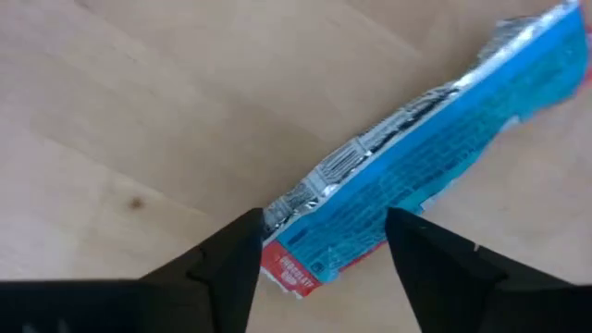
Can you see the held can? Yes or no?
no
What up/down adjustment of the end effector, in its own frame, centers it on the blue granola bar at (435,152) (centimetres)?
up by 2.5 centimetres
